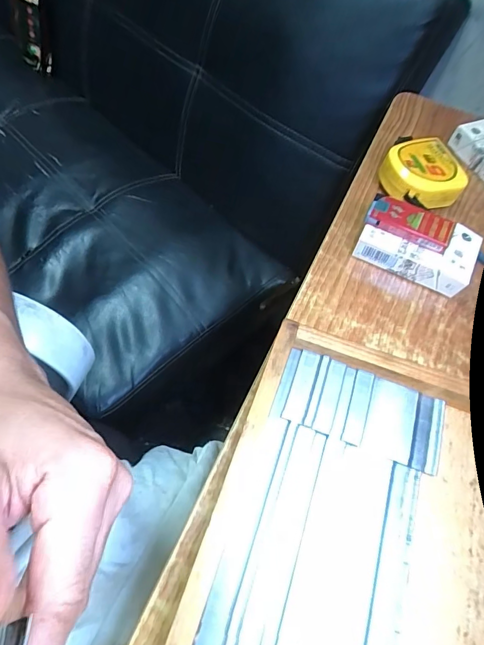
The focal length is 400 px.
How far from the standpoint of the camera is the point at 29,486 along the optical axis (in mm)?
155

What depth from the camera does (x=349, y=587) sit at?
0.223 metres

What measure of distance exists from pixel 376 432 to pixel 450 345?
0.100m

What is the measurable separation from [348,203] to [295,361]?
0.173 meters

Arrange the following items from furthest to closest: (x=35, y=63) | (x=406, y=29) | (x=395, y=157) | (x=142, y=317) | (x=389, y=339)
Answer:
(x=35, y=63), (x=142, y=317), (x=406, y=29), (x=395, y=157), (x=389, y=339)

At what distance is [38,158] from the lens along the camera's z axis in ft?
2.869

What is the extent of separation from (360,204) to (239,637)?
340 millimetres

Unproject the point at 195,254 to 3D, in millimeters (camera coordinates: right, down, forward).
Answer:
(-89, -132, 772)

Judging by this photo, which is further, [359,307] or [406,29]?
[406,29]

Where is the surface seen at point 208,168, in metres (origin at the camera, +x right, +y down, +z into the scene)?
(-0.077, -0.354, 0.922)

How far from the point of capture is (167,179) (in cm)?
88.9

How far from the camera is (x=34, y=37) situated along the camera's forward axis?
100.8 centimetres

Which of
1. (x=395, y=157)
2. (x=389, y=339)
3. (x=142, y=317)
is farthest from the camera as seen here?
(x=142, y=317)

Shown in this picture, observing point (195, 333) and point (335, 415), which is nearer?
point (335, 415)

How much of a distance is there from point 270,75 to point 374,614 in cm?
70.9

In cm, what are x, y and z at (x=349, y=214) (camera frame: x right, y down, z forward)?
(9.8, -9.9, 36.7)

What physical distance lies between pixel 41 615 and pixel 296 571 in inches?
5.43

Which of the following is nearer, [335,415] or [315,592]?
[315,592]

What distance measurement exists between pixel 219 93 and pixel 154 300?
398mm

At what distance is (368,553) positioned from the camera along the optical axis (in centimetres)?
23.2

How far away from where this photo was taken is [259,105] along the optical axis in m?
0.682

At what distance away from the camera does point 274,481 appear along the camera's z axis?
0.243 m

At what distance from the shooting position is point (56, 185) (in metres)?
0.833
